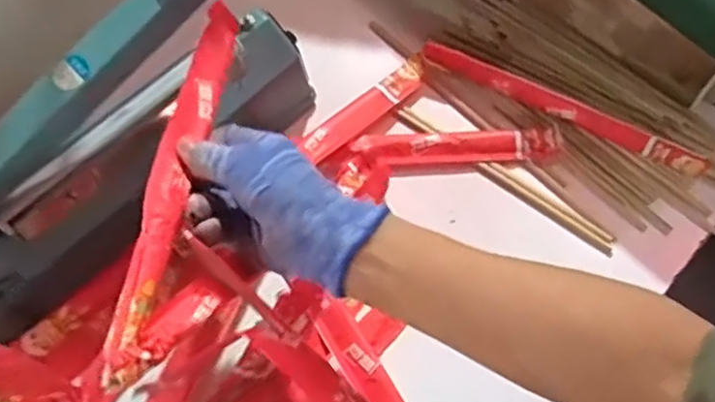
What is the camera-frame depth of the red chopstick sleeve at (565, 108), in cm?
56.4
